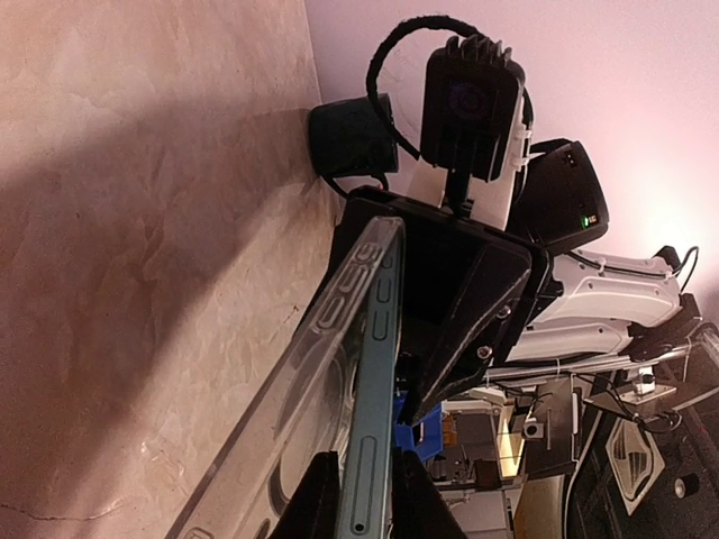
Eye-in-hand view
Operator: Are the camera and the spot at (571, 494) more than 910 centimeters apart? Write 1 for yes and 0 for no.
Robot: 0
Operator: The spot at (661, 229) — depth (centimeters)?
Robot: 56.3 centimeters.
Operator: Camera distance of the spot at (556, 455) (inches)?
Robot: 27.3 inches.
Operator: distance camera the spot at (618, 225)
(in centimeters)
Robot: 57.4 centimeters.
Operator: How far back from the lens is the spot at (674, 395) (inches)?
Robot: 23.6 inches.
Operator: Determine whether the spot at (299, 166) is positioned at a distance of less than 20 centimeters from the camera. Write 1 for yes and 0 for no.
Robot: 0
